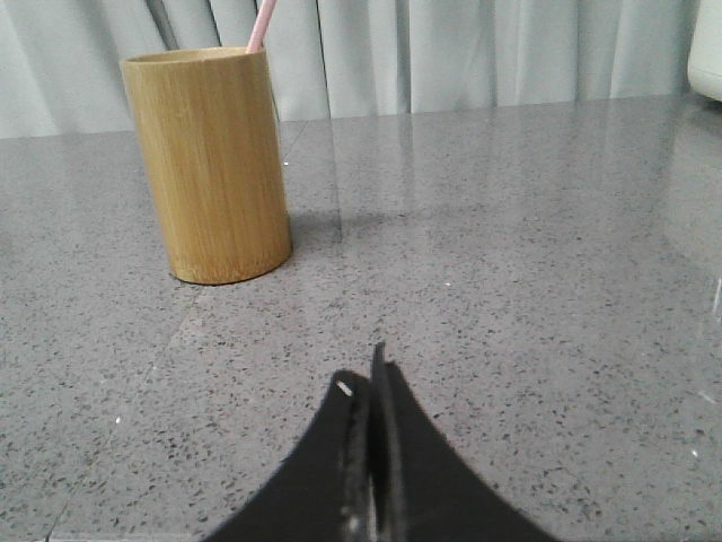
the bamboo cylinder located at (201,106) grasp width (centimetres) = 8
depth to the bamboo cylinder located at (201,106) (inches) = 12
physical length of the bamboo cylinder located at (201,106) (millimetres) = 148
